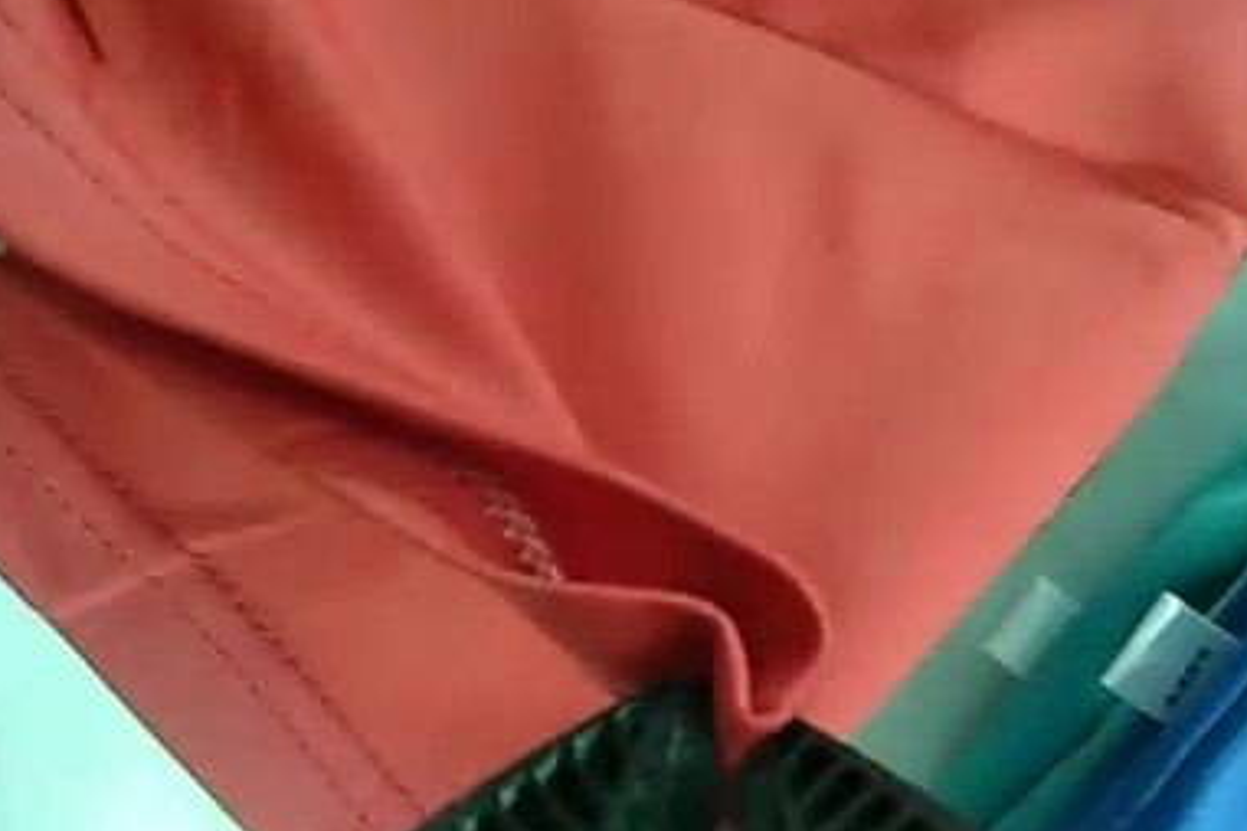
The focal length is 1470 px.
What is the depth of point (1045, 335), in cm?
16.8
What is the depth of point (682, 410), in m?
0.164
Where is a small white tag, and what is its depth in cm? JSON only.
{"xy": [1176, 646], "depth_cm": 17.2}
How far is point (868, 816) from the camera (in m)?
0.115
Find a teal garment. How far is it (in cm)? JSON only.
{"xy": [1052, 737], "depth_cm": 18.6}
